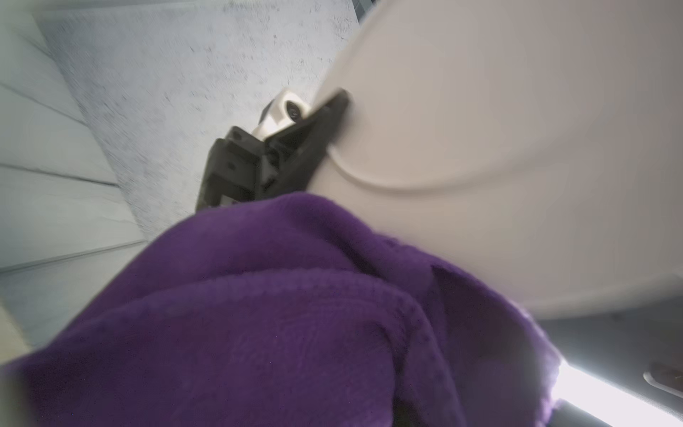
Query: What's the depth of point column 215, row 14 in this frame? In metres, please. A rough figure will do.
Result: Estimated at 0.57 metres.
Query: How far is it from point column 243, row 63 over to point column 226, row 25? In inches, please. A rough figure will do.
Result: They're about 3 inches apart.
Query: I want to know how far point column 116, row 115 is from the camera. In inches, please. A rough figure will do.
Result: Around 21 inches.
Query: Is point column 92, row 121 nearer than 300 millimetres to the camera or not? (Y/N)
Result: N
